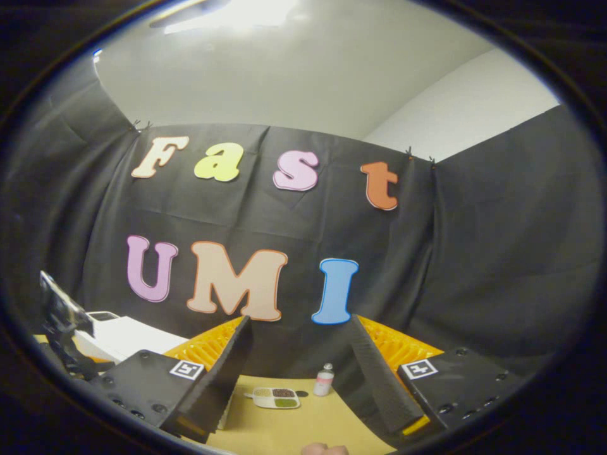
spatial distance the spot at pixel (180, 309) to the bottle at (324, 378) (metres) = 0.63
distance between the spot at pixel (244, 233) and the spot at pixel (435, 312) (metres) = 0.87
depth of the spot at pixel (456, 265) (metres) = 0.64
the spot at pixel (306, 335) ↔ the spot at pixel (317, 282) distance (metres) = 0.26
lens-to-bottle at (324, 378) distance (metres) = 0.51
